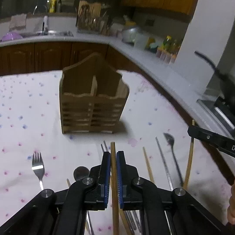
the wooden slatted utensil holder at (93, 106) width estimate (cm): 14.6
the wooden chopstick at (148, 163)-the dark spoon at (81, 172) closer to camera: dark spoon
